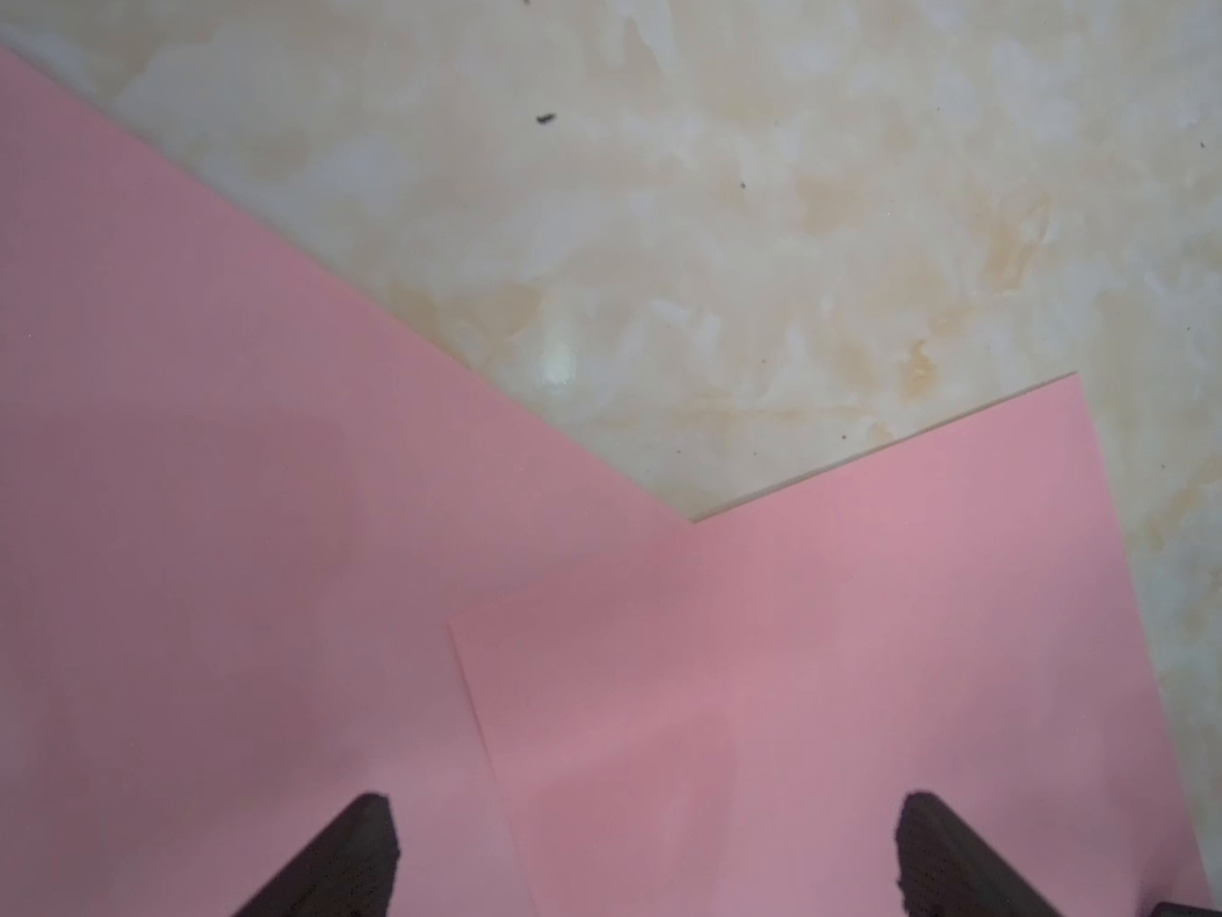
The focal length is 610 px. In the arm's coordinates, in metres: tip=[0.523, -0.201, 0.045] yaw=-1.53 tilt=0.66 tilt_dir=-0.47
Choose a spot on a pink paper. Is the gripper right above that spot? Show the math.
Pink paper: at (884, 633)
Where the gripper would land: (595, 763)
Offset right in the picture ≈ 0.075 m
Offset up in the picture ≈ 0.021 m
Picture right, in the arm's axes = (cos(yaw), sin(yaw)) = (cos(-1.53), sin(-1.53)) = (0.041, -0.999)
Picture up, in the arm's axes = (-sin(yaw), cos(yaw)) = (0.999, 0.041)
Move = offset right × picture right + offset up × picture up = 0.075 × (0.041, -0.999) + 0.021 × (0.999, 0.041) = (0.024, -0.074) m
Goal = tip + move = (0.523, -0.201) + (0.024, -0.074) = (0.547, -0.275) m
Distance to move = √(0.024² + (-0.074)²) = 0.078 m
Lined up (within 0.02 m)? 0.078 ≥ 0.02, so no
